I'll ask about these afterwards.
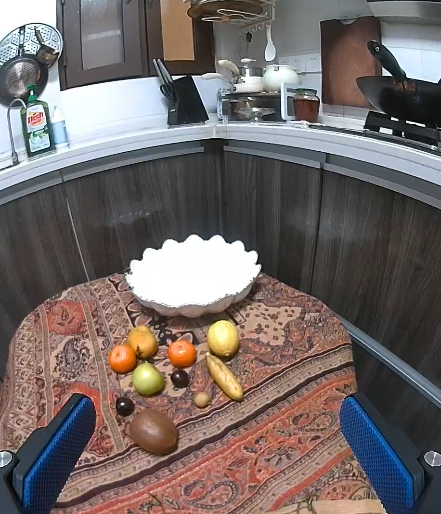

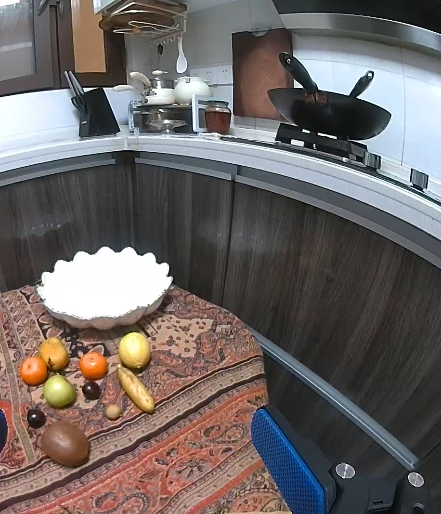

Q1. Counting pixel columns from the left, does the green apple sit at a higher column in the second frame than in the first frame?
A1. no

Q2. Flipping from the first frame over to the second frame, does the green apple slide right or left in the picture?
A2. left

